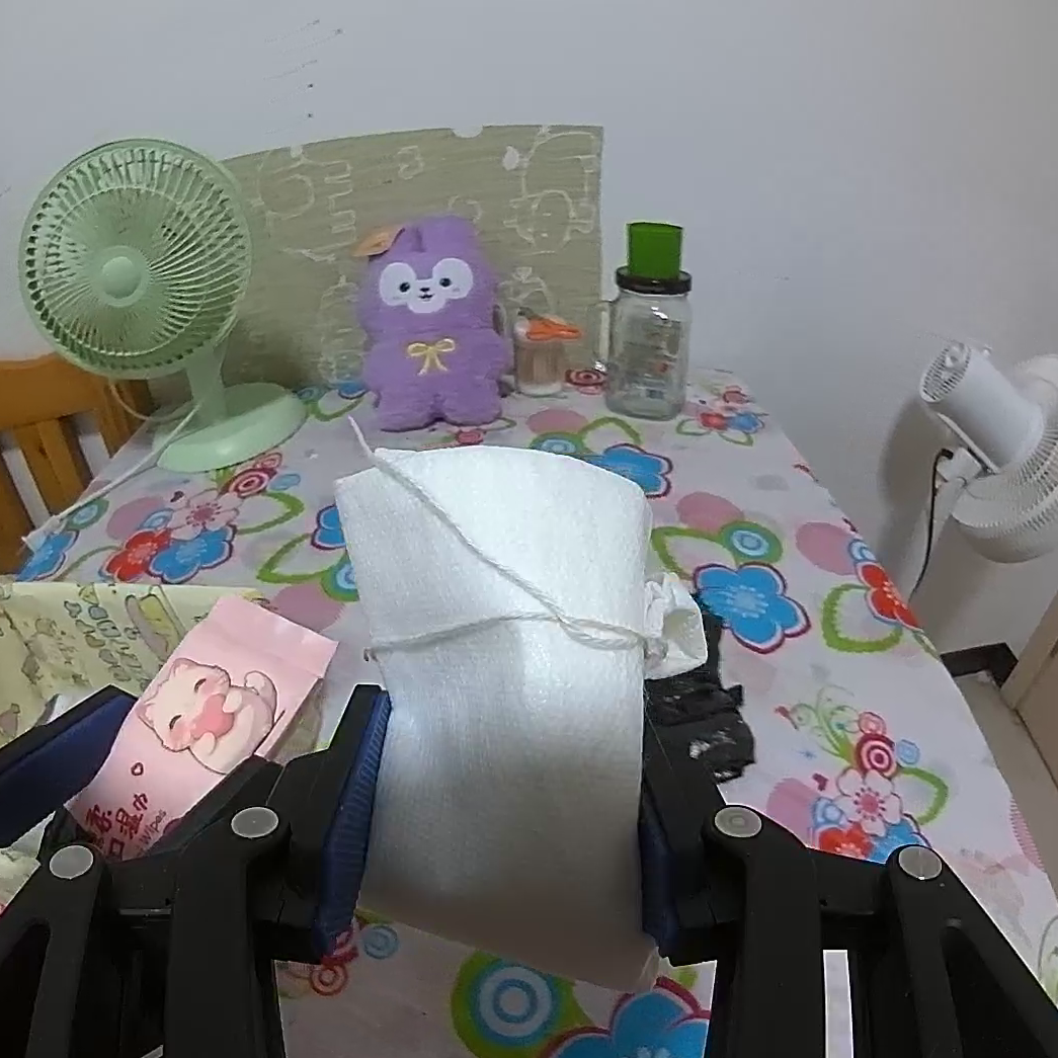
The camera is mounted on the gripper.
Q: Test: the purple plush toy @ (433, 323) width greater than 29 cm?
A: no
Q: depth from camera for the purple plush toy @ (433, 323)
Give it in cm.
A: 54.9 cm
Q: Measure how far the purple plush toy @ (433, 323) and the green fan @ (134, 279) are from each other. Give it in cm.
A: 27.2 cm
